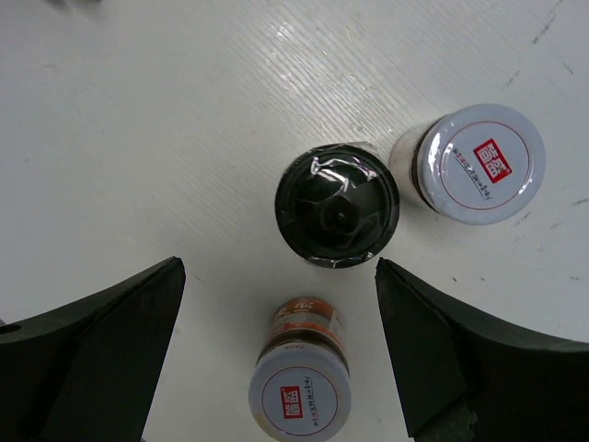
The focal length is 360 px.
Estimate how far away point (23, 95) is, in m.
0.29
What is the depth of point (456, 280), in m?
0.29
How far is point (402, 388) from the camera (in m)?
0.11
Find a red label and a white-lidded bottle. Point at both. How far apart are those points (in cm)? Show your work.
Red label: pixel (488, 152), depth ≈ 18.0 cm
White-lidded bottle: pixel (471, 165), depth ≈ 18.2 cm
Difference in the image plane ≈ 1.0 cm
Depth difference = 18.2 - 18.0 = 0.2 cm
Total distance = √(difference in the image plane² + depth difference²) = √(1.0² + 0.2²) = 1.0 cm
